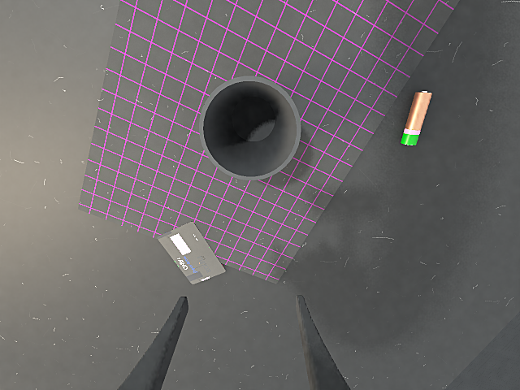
What is the depth gap between the gripper fingertips and the battery, along the approach direction only? Roughly is fine.
=> Around 0.16 m
To aim at the battery, where should the TCP go, across and up or down? Roughly is fine.
=> 0.16 m to the right, 0.07 m up
Before approaching the surface at x=430, y=70, how far must I move horizontally and vertically to be lined up? Roughly is fine.
=> 0.17 m to the right, 0.11 m up
my fingertips and the cup: how far apart? Roughly is fine.
=> Around 0.18 m
